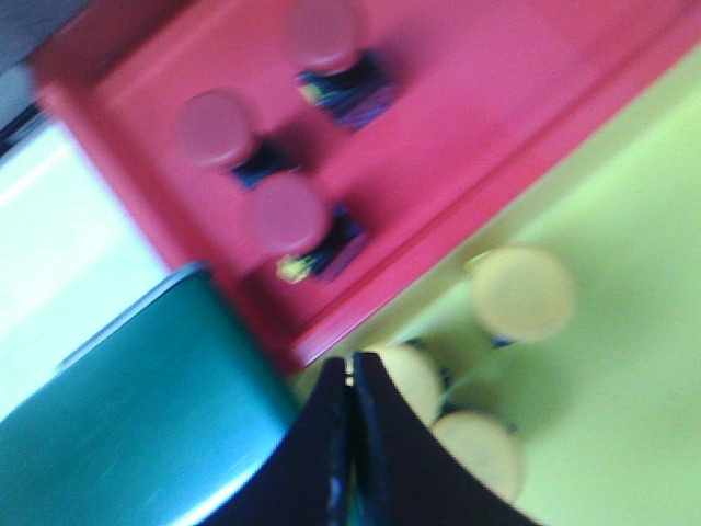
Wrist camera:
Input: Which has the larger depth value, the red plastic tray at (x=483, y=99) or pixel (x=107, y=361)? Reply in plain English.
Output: The red plastic tray at (x=483, y=99) is further.
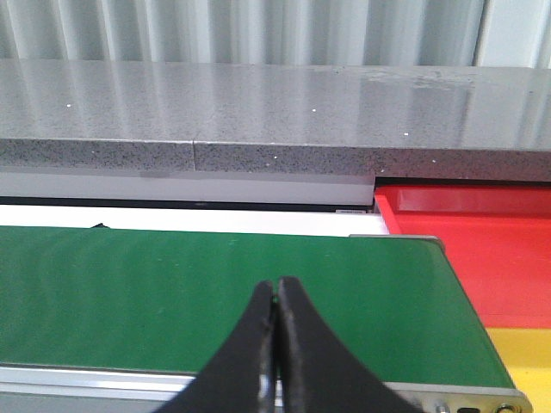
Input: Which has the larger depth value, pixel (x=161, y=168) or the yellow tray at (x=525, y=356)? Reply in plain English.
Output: Pixel (x=161, y=168) is further.
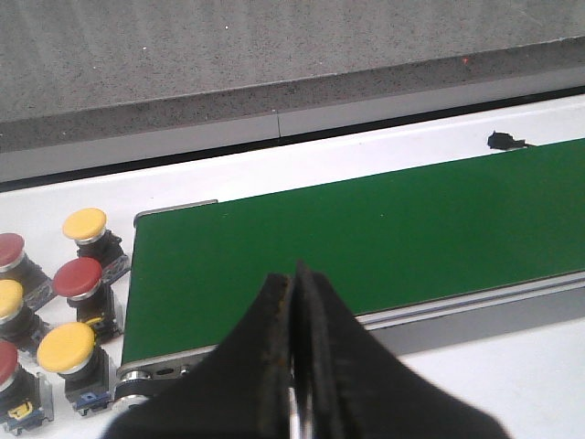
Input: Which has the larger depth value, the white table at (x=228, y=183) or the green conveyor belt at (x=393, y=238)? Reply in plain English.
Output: The white table is further.
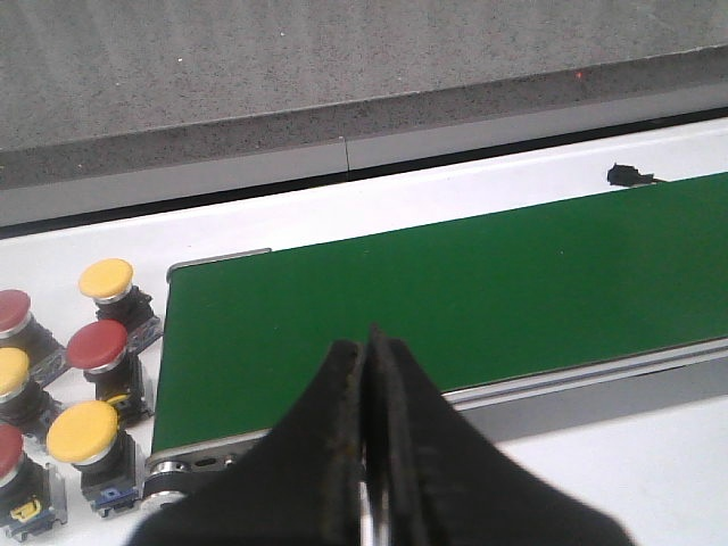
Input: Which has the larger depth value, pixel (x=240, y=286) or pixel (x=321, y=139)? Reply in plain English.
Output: Pixel (x=321, y=139) is further.
